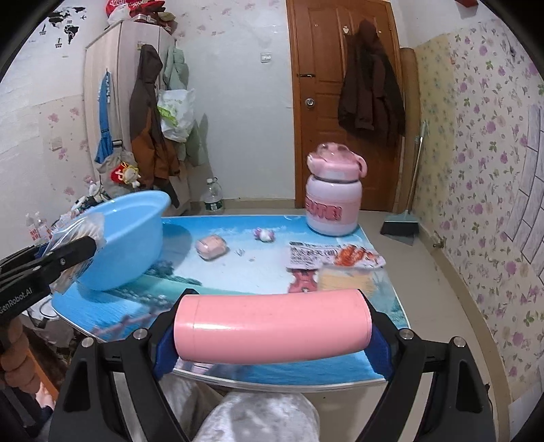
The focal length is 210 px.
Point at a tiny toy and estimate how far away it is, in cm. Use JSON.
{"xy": [264, 234], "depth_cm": 36.0}
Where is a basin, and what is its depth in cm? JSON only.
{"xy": [136, 238], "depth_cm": 24.1}
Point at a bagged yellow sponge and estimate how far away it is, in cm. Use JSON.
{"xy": [343, 278], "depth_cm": 24.7}
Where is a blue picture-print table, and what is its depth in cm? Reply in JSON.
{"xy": [238, 272], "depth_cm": 29.5}
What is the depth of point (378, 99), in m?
1.069
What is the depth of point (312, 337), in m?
0.078
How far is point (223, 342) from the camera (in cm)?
7.5
